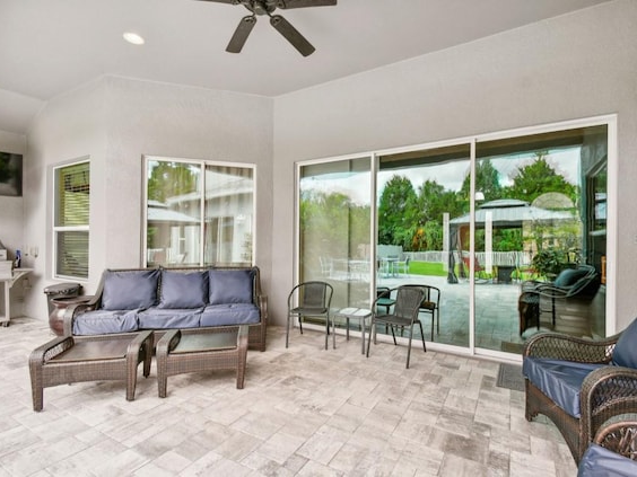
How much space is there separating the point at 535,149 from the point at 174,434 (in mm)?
4211

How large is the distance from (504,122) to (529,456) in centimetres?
309

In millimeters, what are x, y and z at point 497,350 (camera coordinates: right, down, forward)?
(2036, 1269, 3523)

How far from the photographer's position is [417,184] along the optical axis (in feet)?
13.4

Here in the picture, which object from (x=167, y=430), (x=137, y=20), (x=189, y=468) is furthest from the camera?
(x=137, y=20)

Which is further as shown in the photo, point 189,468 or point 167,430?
point 167,430

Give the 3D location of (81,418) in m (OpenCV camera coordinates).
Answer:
(-1.77, 1.35, 2.44)

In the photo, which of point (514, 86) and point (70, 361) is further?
point (514, 86)

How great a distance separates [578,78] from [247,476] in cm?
433

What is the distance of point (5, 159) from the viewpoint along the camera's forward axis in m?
5.45

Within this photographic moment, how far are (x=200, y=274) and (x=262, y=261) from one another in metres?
1.06

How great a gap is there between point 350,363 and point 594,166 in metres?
3.21

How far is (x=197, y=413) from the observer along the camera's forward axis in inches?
98.5

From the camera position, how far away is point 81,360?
2.60 metres

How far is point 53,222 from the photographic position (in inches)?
209

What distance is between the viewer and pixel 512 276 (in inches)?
137

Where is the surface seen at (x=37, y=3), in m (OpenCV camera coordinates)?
(-2.64, -2.22, 3.09)

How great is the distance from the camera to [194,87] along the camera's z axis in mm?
4734

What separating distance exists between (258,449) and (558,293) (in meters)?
3.28

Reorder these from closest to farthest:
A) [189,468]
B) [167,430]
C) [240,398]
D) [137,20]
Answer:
[189,468] < [167,430] < [240,398] < [137,20]

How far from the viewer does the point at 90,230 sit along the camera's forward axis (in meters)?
4.52

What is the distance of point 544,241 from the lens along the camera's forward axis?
129 inches

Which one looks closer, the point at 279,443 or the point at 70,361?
the point at 279,443
